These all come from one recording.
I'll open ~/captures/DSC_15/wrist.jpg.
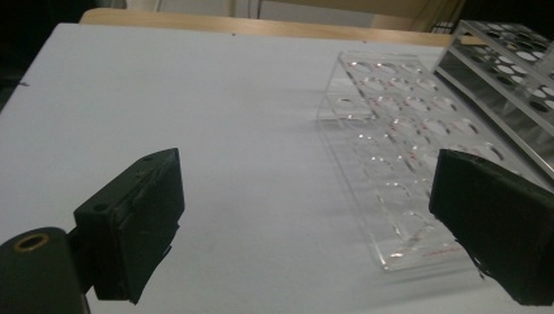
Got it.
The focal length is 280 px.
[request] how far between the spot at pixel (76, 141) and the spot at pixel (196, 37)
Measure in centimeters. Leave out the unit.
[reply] 20.3
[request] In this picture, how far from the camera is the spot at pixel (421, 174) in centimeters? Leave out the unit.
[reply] 15.5
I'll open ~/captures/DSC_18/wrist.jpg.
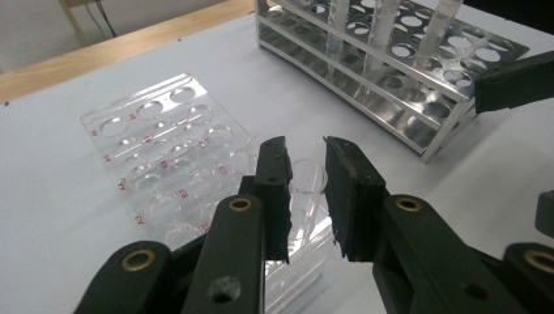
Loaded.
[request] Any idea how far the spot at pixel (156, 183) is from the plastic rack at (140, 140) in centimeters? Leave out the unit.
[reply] 3.5
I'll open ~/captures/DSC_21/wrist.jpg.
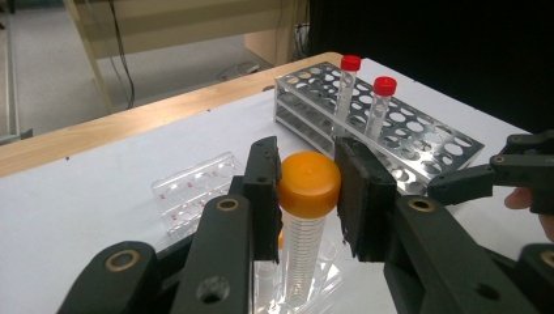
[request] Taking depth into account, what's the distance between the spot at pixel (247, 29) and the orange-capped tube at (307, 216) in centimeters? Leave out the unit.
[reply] 177.7
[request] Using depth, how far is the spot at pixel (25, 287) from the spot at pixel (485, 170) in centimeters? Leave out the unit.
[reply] 36.5
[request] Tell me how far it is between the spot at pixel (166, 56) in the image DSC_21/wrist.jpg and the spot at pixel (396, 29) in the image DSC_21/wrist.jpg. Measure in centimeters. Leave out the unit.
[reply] 175.9
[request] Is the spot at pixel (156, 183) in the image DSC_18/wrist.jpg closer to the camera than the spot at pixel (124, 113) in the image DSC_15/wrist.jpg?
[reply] yes
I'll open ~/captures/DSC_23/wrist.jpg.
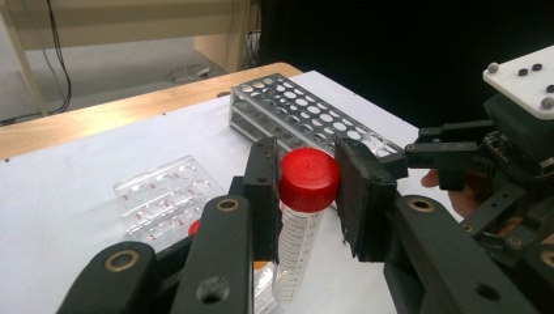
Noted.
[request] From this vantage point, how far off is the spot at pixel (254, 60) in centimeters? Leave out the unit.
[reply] 202.7
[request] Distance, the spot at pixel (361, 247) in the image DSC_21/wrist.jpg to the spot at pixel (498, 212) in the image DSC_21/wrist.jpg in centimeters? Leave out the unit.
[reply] 34.4
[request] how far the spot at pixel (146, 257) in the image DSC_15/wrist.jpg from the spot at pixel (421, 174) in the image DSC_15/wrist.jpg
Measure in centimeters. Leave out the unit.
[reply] 14.1
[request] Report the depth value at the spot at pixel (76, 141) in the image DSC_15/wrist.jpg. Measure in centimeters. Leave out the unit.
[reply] 21.6
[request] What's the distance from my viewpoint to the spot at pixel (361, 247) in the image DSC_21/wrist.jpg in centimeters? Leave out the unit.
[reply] 8.4
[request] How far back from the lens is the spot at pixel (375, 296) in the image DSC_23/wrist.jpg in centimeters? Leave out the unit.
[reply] 29.1
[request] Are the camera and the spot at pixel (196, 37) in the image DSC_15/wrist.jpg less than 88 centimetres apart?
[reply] yes
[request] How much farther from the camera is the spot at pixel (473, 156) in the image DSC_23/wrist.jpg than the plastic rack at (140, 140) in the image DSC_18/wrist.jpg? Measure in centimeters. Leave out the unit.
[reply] 3.7
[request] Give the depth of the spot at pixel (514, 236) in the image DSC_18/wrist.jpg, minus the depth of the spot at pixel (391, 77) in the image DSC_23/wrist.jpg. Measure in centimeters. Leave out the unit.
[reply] -90.5
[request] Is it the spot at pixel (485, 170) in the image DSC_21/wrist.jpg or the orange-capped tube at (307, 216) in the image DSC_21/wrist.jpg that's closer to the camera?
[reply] orange-capped tube at (307, 216) in the image DSC_21/wrist.jpg
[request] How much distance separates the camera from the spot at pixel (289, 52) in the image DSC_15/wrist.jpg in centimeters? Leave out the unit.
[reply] 36.9
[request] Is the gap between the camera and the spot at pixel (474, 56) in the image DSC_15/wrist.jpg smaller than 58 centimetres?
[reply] yes
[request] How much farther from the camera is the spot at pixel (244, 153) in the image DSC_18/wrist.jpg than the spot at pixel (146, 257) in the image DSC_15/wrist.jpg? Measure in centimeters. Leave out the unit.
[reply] 9.6
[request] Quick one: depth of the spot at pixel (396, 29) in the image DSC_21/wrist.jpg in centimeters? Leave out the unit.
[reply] 114.1
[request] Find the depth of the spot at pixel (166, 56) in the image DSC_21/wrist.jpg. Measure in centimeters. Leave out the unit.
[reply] 222.9
